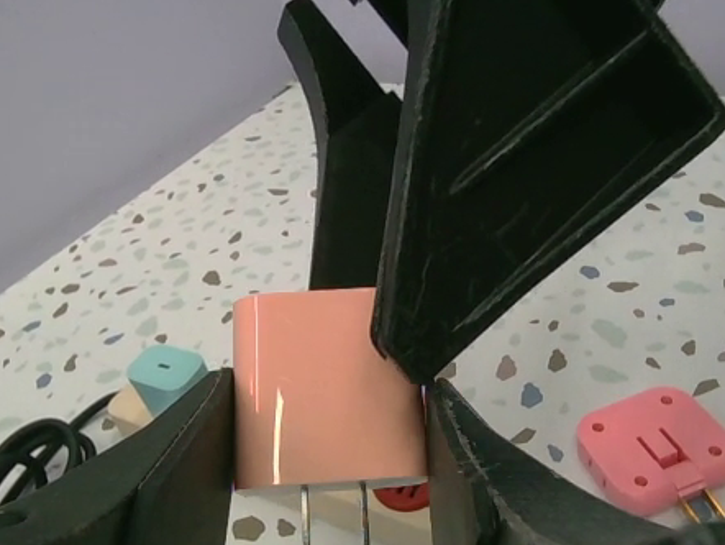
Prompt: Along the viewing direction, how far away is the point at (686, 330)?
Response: 385 millimeters.

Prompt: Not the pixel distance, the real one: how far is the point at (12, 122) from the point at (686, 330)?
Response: 599 millimeters.

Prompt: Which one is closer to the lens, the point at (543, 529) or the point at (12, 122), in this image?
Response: The point at (543, 529).

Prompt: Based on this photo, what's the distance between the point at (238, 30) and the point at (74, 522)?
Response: 835 millimeters.

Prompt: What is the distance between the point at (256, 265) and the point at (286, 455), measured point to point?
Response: 419 millimeters.

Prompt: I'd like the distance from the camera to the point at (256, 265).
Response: 539 millimeters.

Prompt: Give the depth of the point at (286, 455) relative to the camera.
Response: 128 millimeters.

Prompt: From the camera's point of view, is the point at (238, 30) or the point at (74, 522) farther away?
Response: The point at (238, 30).

